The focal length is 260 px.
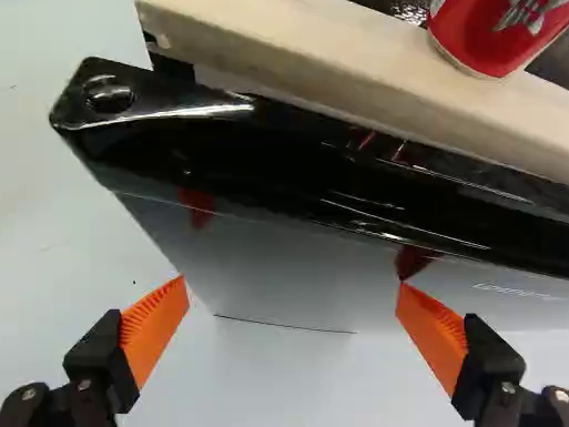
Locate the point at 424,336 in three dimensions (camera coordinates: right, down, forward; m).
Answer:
(0.079, 0.069, 0.142)

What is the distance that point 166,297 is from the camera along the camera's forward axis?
15.4cm

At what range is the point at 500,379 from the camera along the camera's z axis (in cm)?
10.4

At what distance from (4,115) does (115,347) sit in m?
1.252

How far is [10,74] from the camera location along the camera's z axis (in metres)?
1.007

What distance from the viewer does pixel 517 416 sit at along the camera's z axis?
0.283 ft

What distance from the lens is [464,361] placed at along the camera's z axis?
4.22 inches

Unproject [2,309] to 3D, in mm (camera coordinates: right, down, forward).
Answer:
(-740, 254, 695)

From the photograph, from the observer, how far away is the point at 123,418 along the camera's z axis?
636 mm

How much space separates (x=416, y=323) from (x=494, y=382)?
5.1 cm

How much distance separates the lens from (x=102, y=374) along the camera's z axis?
10.9cm

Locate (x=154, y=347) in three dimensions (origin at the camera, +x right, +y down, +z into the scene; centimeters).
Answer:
(-6.8, 7.0, 13.7)

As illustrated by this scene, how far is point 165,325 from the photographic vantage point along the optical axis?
0.150 metres

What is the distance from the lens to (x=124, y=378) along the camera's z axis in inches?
4.47
